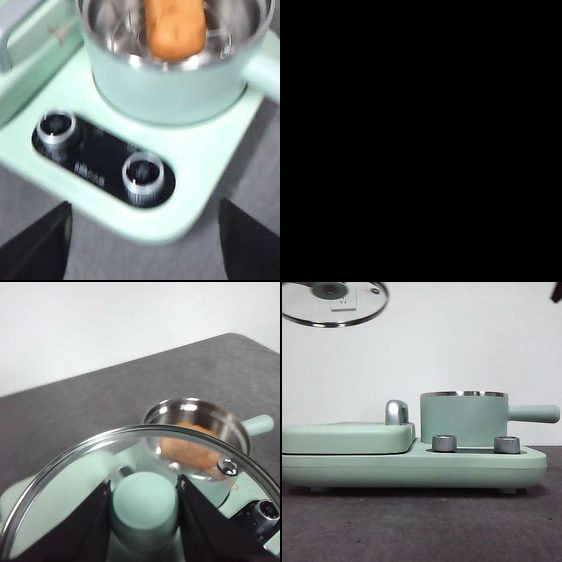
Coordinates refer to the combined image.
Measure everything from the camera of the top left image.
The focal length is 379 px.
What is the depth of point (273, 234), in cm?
9.4
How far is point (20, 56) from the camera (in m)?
0.335
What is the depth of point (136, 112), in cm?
32.7
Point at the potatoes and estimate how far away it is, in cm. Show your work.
Pixel: (175, 13)
Endpoints: (144, 17), (204, 12)
Span in pixels = sqrt((204 - 144)^2 + (17 - 12)^2) = 60 px
True span ≈ 4.9 cm
Depth = focal length * true span / span in pixels = 379 * 4.9 / 60 = 31.0 cm
